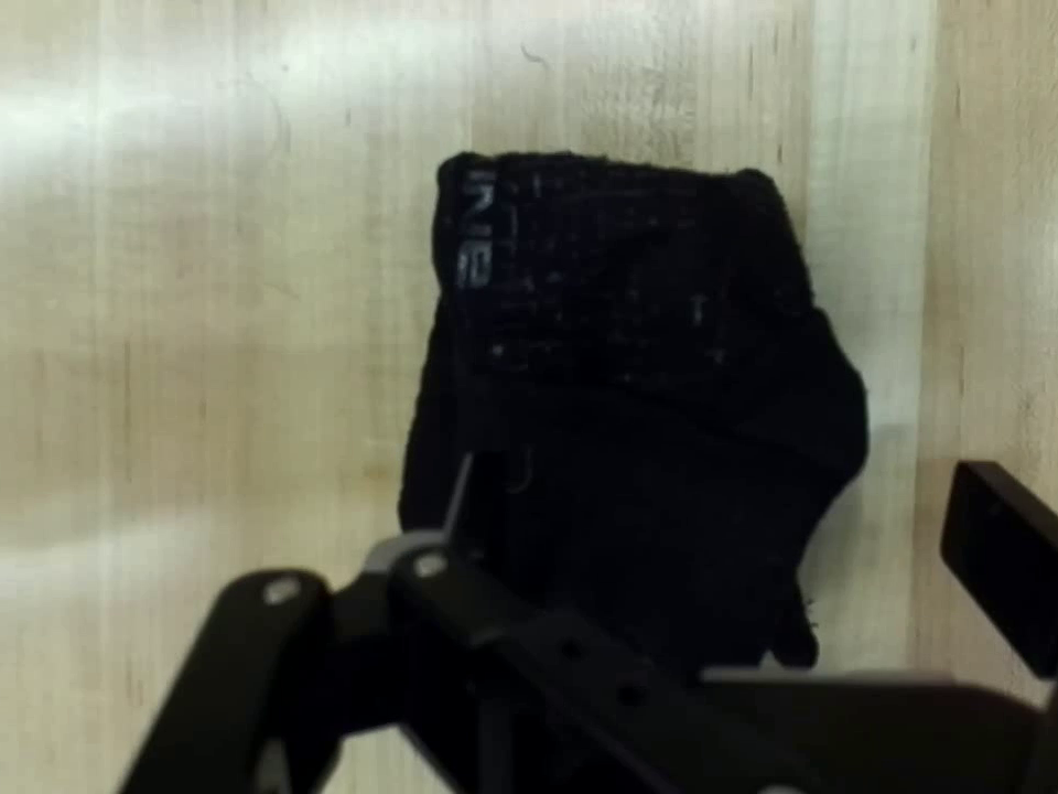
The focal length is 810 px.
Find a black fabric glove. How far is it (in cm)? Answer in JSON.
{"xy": [637, 362], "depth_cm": 15.7}
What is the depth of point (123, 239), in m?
0.205
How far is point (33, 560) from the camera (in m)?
0.212
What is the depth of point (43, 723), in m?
0.214
